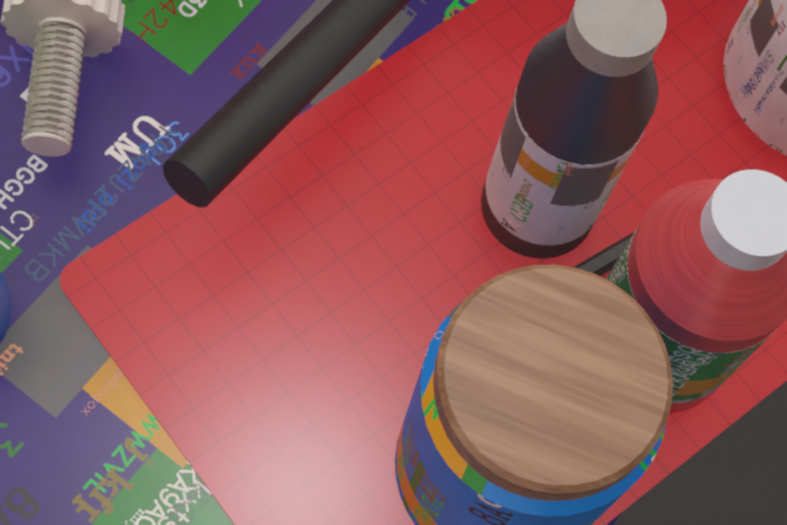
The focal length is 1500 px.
> Any idea how far the bolt at (59, 61) is from the bottle at (710, 276) (inches)? Format: JSON
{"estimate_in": 11}
> Report the point-to-point distance between the jar at (534, 404) and the spot at pixel (546, 251). (in inches) Format: JSON
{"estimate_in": 6}
> Estimate depth: the bottle at (710, 276). (in inches) Format: JSON
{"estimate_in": 19}
> the jar at (534, 404) further from lens than the bolt at (59, 61)
Format: JSON
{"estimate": false}
> Camera-to-spot at pixel (420, 346) range (inches)? Format: JSON
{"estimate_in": 23}
> Which would the camera see as farther away: the spot at pixel (719, 450) or the spot at pixel (667, 283)? Format: JSON
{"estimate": "spot at pixel (719, 450)"}
> Tell me the distance from the viewpoint to the spot at pixel (786, 278). (in inches) Format: JSON
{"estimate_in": 20}
> The spot at pixel (742, 73) is how far from the camera (inches)? Format: JSON
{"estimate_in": 24}
